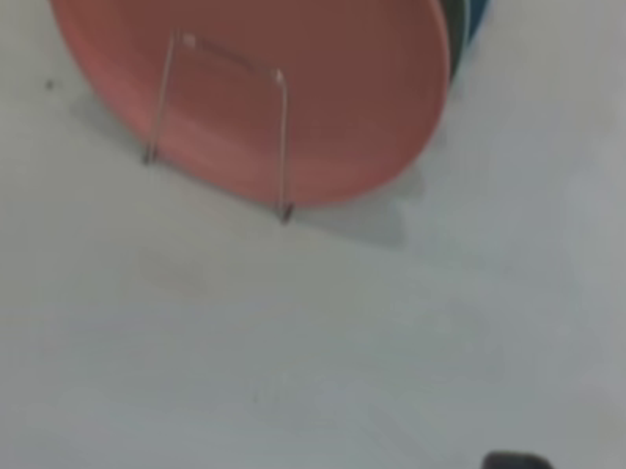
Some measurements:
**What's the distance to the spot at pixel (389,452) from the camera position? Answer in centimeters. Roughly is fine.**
Estimated at 46 cm.

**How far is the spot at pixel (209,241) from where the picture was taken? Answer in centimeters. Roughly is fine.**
Roughly 51 cm.

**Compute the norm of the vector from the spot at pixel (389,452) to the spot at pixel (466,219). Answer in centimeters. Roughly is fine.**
That's roughly 15 cm.

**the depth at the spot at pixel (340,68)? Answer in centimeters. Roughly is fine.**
That's 45 cm.

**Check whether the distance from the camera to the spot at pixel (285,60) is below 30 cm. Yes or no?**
no

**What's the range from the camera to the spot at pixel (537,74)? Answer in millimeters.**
I'd estimate 608 mm.

